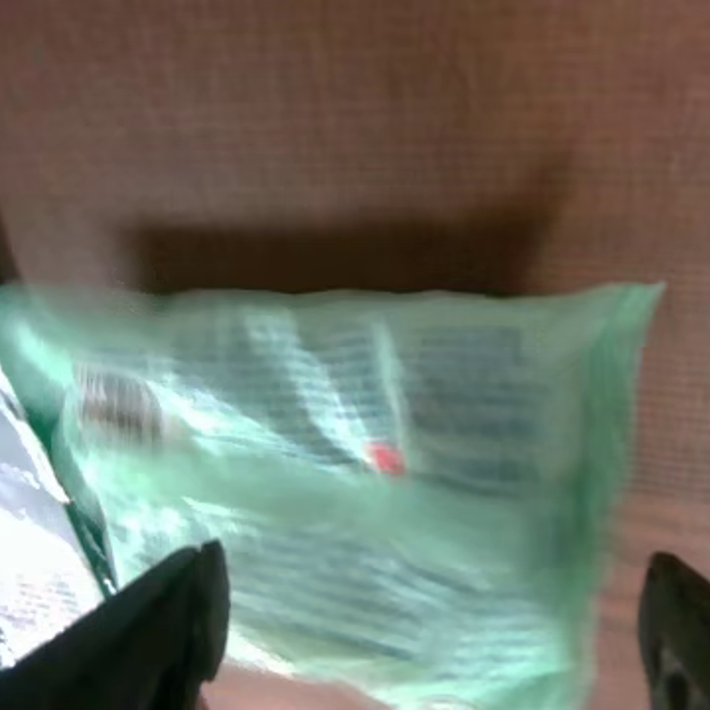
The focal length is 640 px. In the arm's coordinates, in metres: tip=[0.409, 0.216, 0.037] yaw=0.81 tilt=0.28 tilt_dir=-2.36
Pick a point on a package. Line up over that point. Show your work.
Package: pixel (371, 434)
Where the gripper would land: (461, 473)
Gap right in the picture ≈ -0.017 m
Gap up in the picture ≈ 0.007 m
Picture right, in the arm's axes = (cos(yaw), sin(yaw)) = (cos(0.81), sin(0.81)) = (0.689, 0.724)
Picture up, in the arm's axes = (-sin(yaw), cos(yaw)) = (-0.724, 0.689)
Move = gap right × picture right + gap up × picture up = -0.017 × (0.689, 0.724) + 0.007 × (-0.724, 0.689) = (-0.017, -0.007) m
New position = tip + move = (0.409, 0.216) + (-0.017, -0.007) = (0.392, 0.209) m
Length of the move = √((-0.017)² + (-0.007)²) = 0.018 m
Lined up before the move (within 0.02 m)? 0.018 < 0.02, so yes
